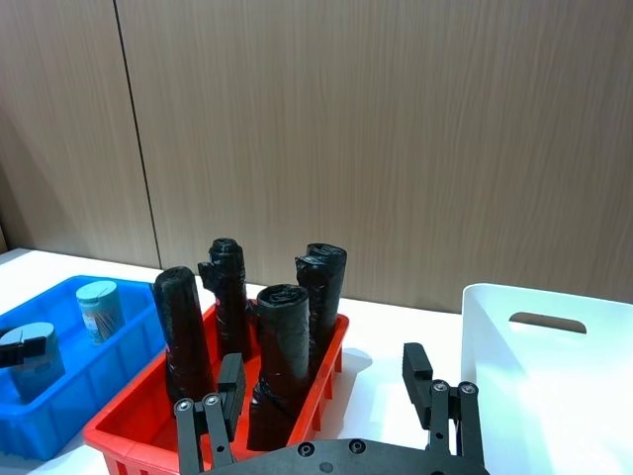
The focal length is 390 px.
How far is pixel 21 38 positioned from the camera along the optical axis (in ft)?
2.154

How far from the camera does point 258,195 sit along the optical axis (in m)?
0.634

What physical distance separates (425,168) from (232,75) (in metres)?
0.313

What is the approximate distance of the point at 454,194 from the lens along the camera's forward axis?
0.541m

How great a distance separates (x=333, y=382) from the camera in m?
0.470

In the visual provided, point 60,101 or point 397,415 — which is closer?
point 397,415

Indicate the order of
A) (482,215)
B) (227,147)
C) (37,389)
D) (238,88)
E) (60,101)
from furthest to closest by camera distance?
(60,101), (227,147), (238,88), (482,215), (37,389)

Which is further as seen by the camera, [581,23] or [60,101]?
[60,101]

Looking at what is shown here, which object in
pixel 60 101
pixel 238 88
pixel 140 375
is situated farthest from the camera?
pixel 60 101

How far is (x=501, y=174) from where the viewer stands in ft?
1.683

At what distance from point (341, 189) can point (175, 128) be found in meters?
0.292

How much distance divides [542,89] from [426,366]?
451mm

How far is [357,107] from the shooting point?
53.9cm

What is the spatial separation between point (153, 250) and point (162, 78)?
0.312m

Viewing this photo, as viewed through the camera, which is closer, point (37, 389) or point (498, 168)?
point (37, 389)

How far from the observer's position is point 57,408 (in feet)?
1.198

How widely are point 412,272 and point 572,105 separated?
0.300 meters

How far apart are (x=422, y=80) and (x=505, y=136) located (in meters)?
0.128

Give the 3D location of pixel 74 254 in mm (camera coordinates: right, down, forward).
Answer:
(-502, 35, 808)

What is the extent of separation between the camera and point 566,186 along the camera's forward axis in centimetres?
49.3

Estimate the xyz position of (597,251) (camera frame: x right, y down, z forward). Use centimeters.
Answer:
(37.4, 1.8, 50.9)

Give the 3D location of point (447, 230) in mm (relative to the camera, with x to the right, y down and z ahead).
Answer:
(192, -11, 564)

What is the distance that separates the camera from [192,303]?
37.3cm
